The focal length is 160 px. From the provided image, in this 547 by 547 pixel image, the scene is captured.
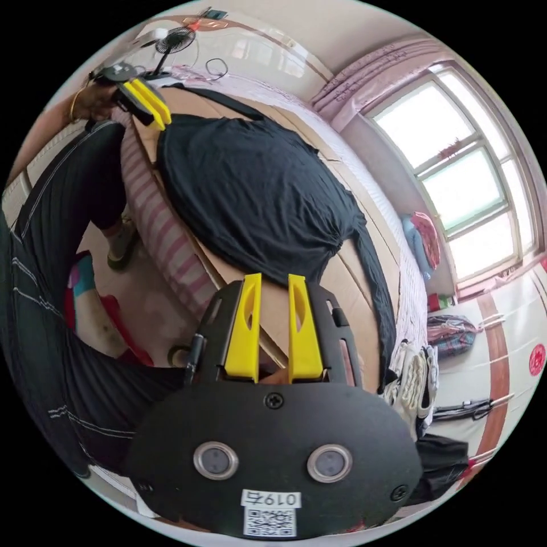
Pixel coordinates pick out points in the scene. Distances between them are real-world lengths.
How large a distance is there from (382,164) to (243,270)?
8.772 feet

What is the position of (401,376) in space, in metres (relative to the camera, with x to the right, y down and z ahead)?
(0.523, 0.408, 0.453)

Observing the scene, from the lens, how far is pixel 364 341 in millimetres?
392

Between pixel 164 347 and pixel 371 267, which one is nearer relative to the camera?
pixel 371 267

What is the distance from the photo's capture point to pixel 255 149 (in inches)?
15.56

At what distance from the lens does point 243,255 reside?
0.872ft

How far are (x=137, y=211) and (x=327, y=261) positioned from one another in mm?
483

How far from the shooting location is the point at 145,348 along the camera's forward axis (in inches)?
25.14

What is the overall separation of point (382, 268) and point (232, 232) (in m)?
0.637

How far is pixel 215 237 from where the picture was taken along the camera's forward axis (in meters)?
0.248

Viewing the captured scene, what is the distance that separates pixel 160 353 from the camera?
674 millimetres

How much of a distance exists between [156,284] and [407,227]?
2537 millimetres

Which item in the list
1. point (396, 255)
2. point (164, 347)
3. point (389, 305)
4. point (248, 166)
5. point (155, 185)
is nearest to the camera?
point (155, 185)

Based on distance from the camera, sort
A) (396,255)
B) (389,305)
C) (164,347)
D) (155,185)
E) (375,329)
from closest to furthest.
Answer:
(155,185), (375,329), (389,305), (164,347), (396,255)

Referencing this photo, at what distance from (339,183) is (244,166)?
1.801 ft

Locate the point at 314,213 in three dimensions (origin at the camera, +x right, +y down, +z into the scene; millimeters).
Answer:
(113, -183, 429)

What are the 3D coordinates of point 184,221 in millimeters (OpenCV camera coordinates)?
(-153, -93, 236)

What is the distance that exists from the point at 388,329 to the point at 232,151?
0.754 metres

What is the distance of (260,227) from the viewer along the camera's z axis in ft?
1.016

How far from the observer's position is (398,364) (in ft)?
1.606

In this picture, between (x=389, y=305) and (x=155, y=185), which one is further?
(x=389, y=305)

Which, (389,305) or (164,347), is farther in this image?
(164,347)

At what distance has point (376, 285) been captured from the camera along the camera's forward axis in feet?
1.575
